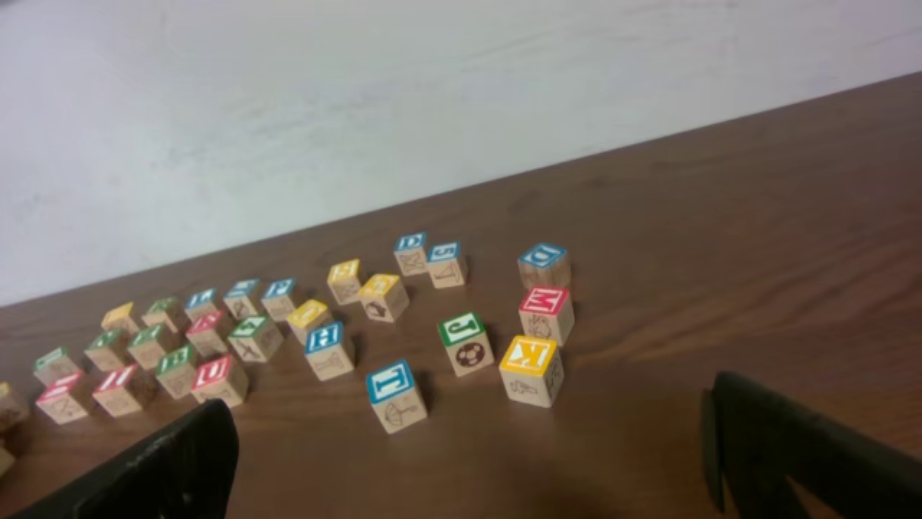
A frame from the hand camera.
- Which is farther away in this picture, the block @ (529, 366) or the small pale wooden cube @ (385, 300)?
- The small pale wooden cube
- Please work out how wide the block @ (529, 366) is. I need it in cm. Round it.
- Roughly 4 cm
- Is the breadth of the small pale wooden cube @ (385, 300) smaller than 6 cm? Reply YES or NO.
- YES
